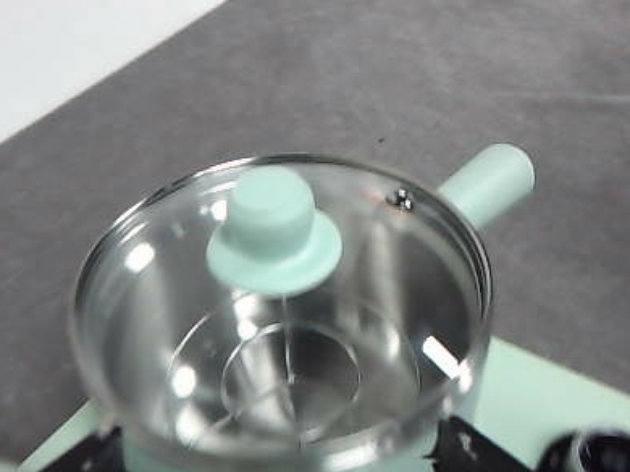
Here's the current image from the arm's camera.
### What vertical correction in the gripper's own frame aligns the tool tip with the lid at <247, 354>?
0.088 m down

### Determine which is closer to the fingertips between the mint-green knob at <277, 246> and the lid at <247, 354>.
The mint-green knob

